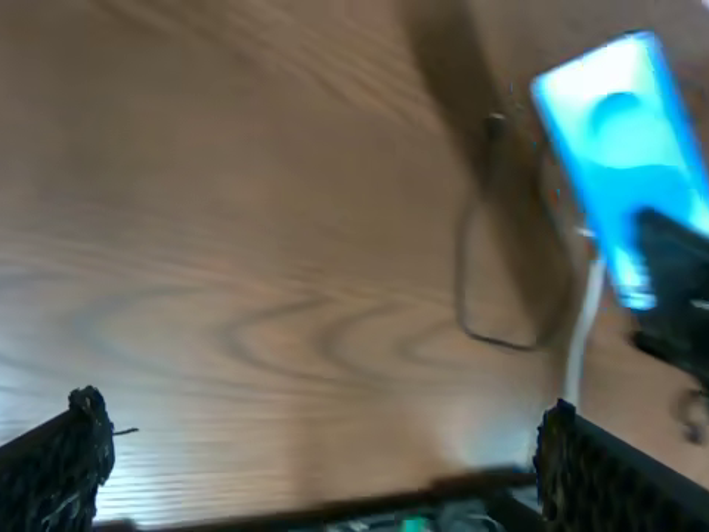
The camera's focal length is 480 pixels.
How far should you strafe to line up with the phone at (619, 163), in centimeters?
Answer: Roughly 17.2 cm right for the phone at (619, 163).
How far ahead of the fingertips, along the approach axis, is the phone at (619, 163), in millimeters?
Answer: Approx. 208 mm.
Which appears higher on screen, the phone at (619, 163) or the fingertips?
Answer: The phone at (619, 163) is higher in the photo.
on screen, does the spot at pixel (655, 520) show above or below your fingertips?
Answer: In the photo, the spot at pixel (655, 520) is below the fingertips.
